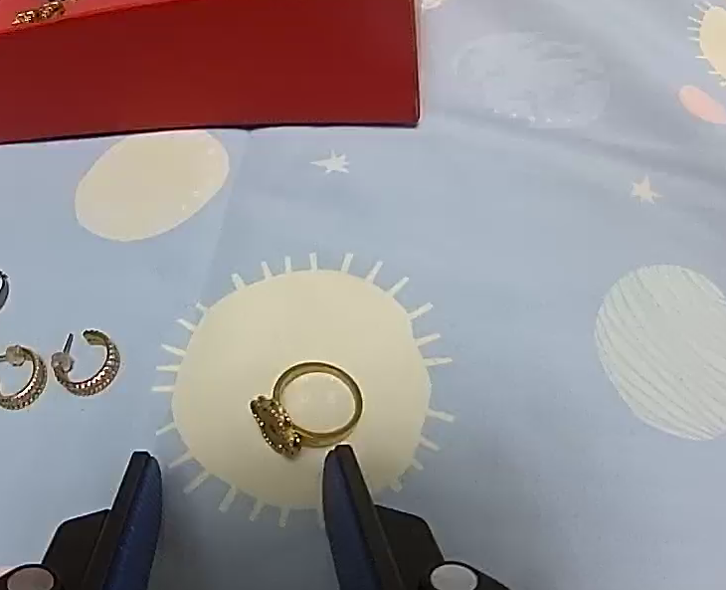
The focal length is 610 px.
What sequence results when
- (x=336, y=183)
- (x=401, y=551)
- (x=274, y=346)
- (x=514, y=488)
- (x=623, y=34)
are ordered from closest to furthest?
1. (x=401, y=551)
2. (x=514, y=488)
3. (x=274, y=346)
4. (x=336, y=183)
5. (x=623, y=34)

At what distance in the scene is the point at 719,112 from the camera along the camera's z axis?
184 mm

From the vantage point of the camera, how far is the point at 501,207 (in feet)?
0.547

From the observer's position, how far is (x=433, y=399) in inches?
5.39

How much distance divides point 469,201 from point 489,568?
0.097 metres

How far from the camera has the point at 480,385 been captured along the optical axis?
13.8 cm

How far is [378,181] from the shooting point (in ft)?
0.571

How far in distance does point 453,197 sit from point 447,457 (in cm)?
7.4

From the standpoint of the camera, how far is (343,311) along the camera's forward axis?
0.151 m

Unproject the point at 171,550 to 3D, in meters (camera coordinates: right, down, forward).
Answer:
(-0.039, 0.055, 0.118)

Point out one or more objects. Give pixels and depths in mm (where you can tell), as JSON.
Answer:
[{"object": "gold ring", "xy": [313, 408]}, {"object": "red tray", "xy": [139, 80], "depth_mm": 174}]

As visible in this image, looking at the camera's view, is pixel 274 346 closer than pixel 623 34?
Yes

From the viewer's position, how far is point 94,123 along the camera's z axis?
0.192 m

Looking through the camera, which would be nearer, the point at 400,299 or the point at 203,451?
the point at 203,451

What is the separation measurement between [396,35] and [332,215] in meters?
0.053

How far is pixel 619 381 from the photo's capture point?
13.6 centimetres

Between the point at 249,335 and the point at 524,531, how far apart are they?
0.080 metres

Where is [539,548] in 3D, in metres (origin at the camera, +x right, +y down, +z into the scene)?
(0.039, 0.051, 0.116)
